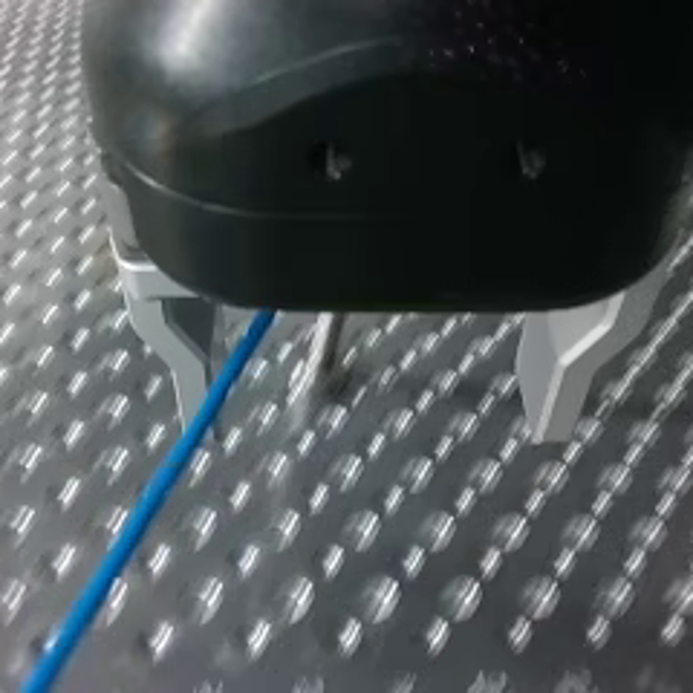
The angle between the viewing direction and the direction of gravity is 57°.
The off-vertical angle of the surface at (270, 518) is 90°.
